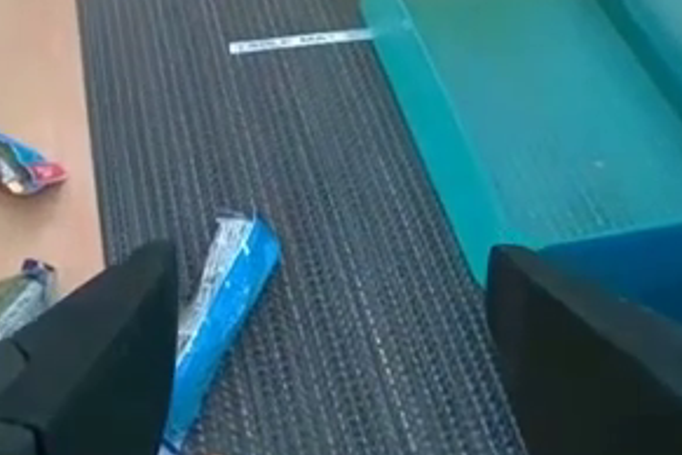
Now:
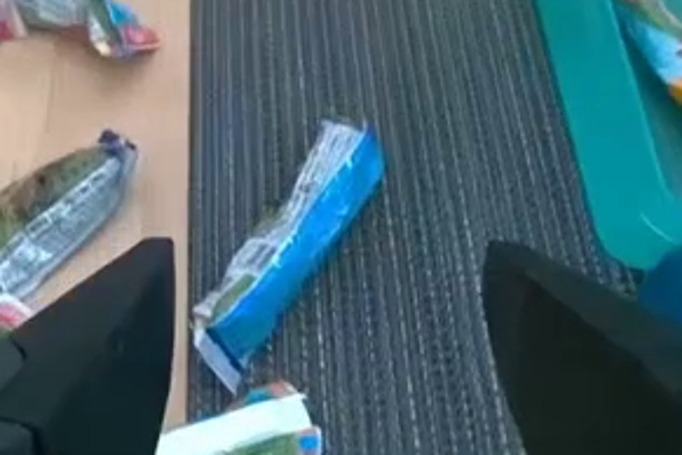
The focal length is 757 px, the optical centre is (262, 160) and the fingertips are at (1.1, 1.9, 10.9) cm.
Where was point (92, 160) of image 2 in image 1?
[15, 286]
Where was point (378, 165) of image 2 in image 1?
[273, 248]
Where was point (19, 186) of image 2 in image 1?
out of view
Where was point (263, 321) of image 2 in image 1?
[190, 404]
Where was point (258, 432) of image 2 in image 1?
out of view
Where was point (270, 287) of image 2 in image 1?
[190, 372]
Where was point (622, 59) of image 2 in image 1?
[457, 122]
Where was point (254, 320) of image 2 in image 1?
[182, 404]
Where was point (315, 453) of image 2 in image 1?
out of view
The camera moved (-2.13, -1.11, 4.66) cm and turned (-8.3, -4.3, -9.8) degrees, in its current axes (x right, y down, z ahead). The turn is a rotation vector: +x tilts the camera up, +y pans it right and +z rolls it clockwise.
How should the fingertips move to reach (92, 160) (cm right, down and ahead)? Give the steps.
Same point in image 1: (15, 286)
Lens distortion: small
Without the rotation = (15, 286) rotated by (8.3, 4.3, 9.8) degrees = (70, 137)
Disparity in y = 137 - 160 = -23 px
Pixels from centre = 137 - 160 = -23 px
Depth = (focal length * move down - pixels from centre * move ahead) / disparity = (757 * (-1.11) - (-23) * 4.66) / (-23) = (-840.27 - (-107.18)) / (-23) = -733.09 / (-23) = 31.9 cm
Right of the camera = (x - centre x) * depth / focal length = (92 - 262) * 31.9 / 757 = -7.2 cm
Down from the camera = (y - centre y) * depth / focal length = (160 - 160) * 31.9 / 757 = 0.0 cm
From the fingertips = (right, down, depth) - fingertips = (-7.2, 0.0, 31.9) - (1.1, 1.9, 10.9) = (-8.3, -1.9, 21.0) cm
Between the fingers? no
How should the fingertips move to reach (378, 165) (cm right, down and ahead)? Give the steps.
Same point in image 1: (273, 248)
Lens distortion: small
Without the rotation = (273, 248) rotated by (8.3, 4.3, 9.8) degrees = (324, 144)
Disparity in x = 324 - 378 = -54 px
Pixels from centre = 324 - 262 = 62 px
Depth = (focal length * move right - pixels from centre * move ahead) / disparity = (757 * (-2.13) - 62 * 4.66) / (-54) = (-1612.41 - 288.92) / (-54) = -1901.33 / (-54) = 35.2 cm
Right of the camera = (x - centre x) * depth / focal length = (378 - 262) * 35.2 / 757 = 5.4 cm
Down from the camera = (y - centre y) * depth / focal length = (165 - 160) * 35.2 / 757 = 0.2 cm
From the fingertips = (right, down, depth) - fingertips = (5.4, 0.2, 35.2) - (1.1, 1.9, 10.9) = (4.3, -1.7, 24.3) cm
Between the fingers? no
